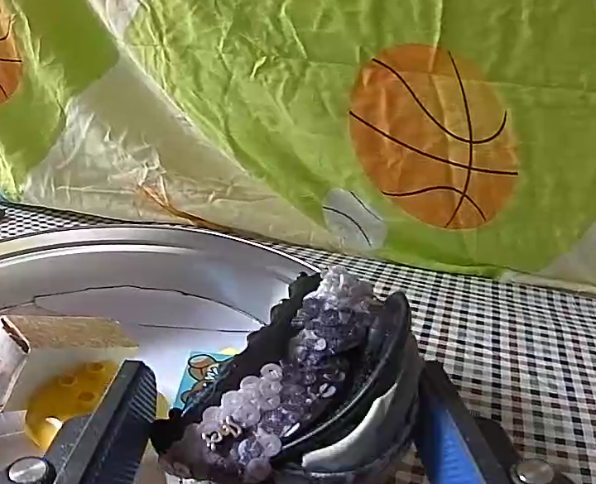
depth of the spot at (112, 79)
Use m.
I'd say 0.494 m.
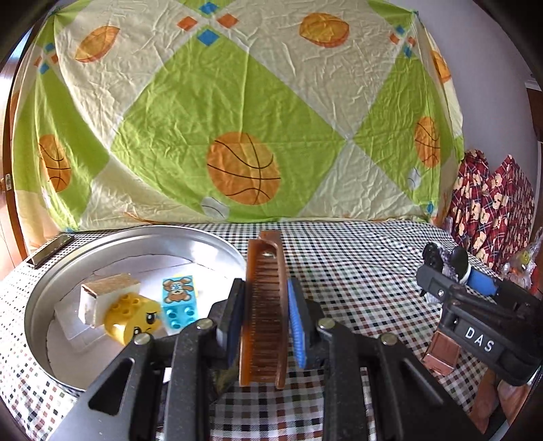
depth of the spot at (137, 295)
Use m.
I'd say 0.179 m.
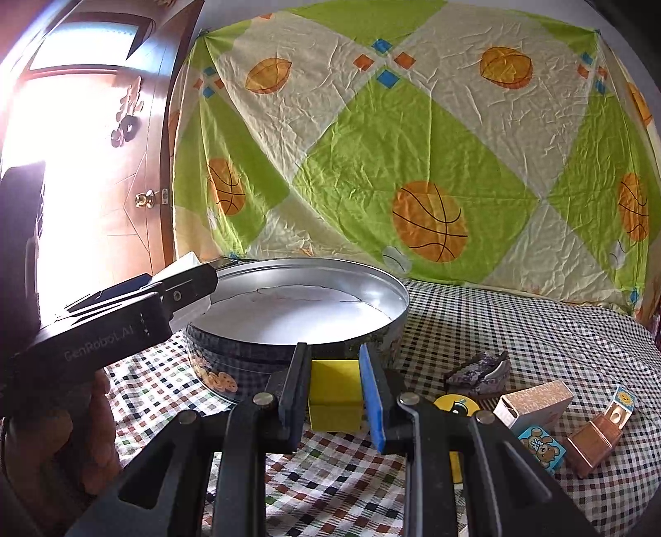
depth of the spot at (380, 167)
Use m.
I'd say 0.465 m.
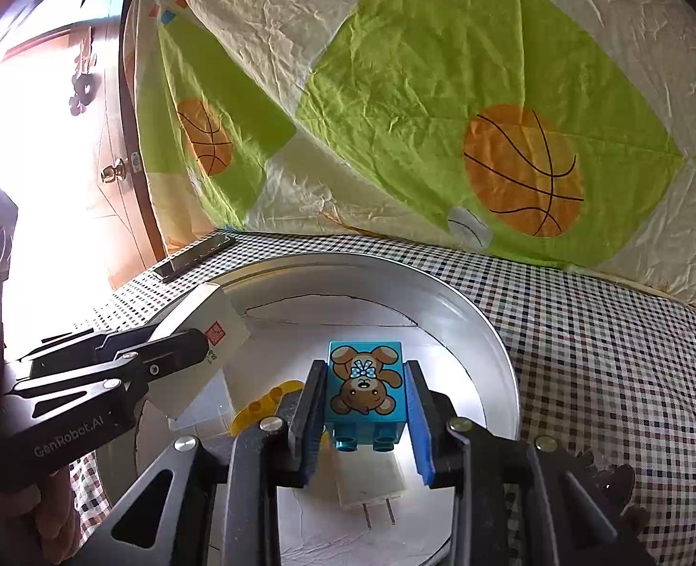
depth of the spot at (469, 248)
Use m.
I'd say 0.385 m.
